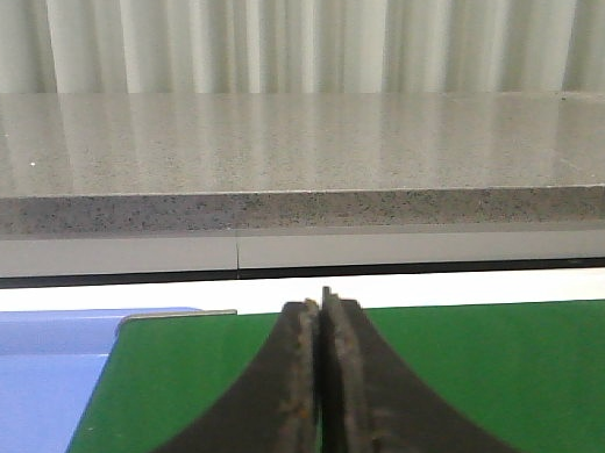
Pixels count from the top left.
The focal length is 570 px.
* **depth order the point at (70, 243) vs the point at (11, 58) - farther:** the point at (11, 58)
* **the point at (18, 322) distance to camera:** 46.9 cm
* **camera range to the point at (258, 225):** 57.4 cm
* **the point at (428, 452) depth from viewpoint:** 6.6 cm
